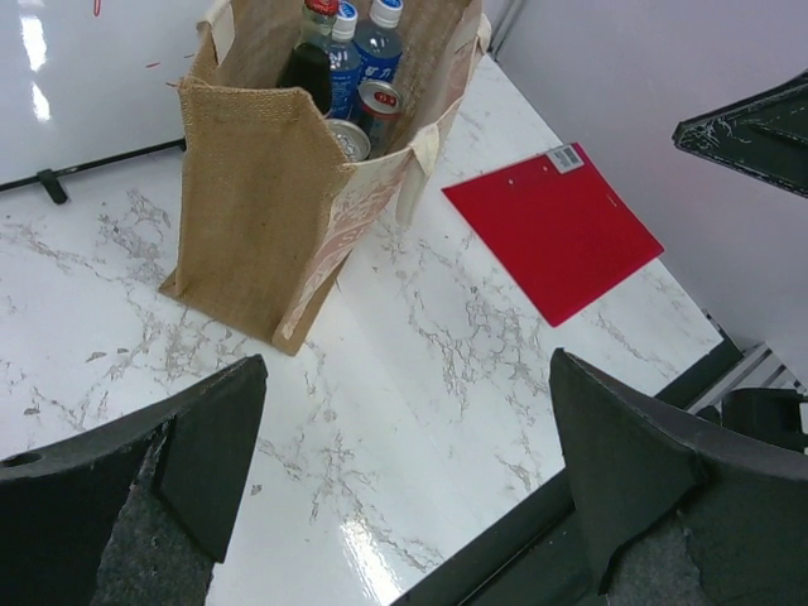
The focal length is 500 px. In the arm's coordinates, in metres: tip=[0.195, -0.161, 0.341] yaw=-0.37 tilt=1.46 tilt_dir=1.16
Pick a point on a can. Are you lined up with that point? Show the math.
Can: pixel (380, 104)
Where the gripper would land if it went straight down: (277, 532)
Offset right in the image ≈ 0.035 m
Offset up in the image ≈ 0.402 m
Image right, in the arm's axes = (cos(yaw), sin(yaw)) = (cos(-0.37), sin(-0.37)) = (0.932, -0.362)
Image up, in the arm's axes = (-sin(yaw), cos(yaw)) = (0.362, 0.932)
Move = offset right · image right + offset up · image up = 0.035 · (0.932, -0.362) + 0.402 · (0.362, 0.932) = (0.178, 0.362) m
Goal = tip + move = (0.195, -0.161) + (0.178, 0.362) = (0.373, 0.201) m
Length of the move = √(0.178² + 0.362²) = 0.403 m
Lined up (within 0.02 m)? 0.403 ≥ 0.02, so no
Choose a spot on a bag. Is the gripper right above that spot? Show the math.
Bag: pixel (279, 207)
Where the gripper would land if it went straight down: (277, 532)
Offset right in the image ≈ -0.045 m
Offset up in the image ≈ 0.200 m
Image right, in the arm's axes = (cos(yaw), sin(yaw)) = (cos(-0.37), sin(-0.37)) = (0.932, -0.362)
Image up, in the arm's axes = (-sin(yaw), cos(yaw)) = (0.362, 0.932)
Move = offset right · image right + offset up · image up = -0.045 · (0.932, -0.362) + 0.200 · (0.362, 0.932) = (0.030, 0.203) m
Goal = tip + move = (0.195, -0.161) + (0.030, 0.203) = (0.225, 0.042) m
Length of the move = √(0.030² + 0.203²) = 0.205 m
Lined up (within 0.02 m)? 0.205 ≥ 0.02, so no
